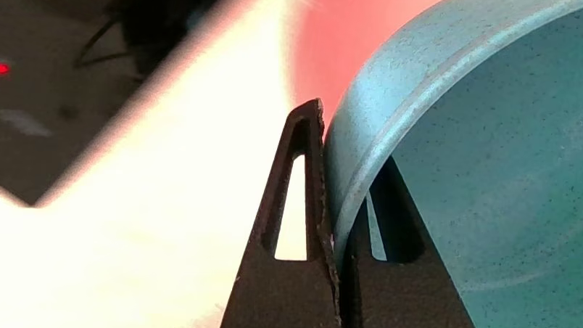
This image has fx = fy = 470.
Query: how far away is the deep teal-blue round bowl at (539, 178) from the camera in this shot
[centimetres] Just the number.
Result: 15.8
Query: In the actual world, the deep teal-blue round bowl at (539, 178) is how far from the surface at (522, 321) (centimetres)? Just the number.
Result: 4.6
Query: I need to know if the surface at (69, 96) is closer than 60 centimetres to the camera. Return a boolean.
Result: true
